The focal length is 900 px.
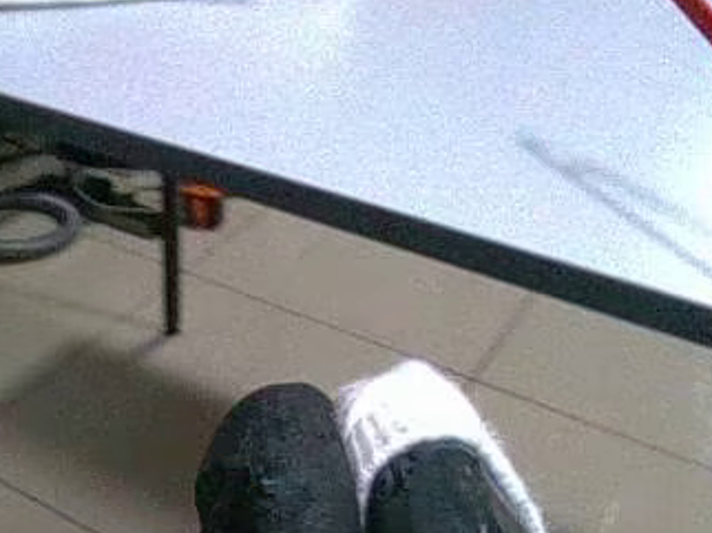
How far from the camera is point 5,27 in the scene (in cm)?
52.5

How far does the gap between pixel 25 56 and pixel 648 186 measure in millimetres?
327

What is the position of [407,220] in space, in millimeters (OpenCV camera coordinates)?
(19, -17, 350)

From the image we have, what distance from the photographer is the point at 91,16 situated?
0.528m

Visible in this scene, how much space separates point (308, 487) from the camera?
0.072 meters

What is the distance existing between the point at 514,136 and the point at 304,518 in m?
0.359

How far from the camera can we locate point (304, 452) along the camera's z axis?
77 millimetres

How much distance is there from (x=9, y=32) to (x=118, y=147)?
0.145 m

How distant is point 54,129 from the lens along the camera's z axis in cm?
45.2

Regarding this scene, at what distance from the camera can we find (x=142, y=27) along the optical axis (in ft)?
1.685

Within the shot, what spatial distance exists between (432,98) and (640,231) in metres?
0.131

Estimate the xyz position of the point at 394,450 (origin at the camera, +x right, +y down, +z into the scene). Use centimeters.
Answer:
(0.3, 1.7, 8.1)

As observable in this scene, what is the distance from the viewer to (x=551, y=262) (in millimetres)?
328

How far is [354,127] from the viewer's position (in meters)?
0.409

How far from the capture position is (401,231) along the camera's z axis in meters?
0.355

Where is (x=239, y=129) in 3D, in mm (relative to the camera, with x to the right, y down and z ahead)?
(-53, -60, 409)
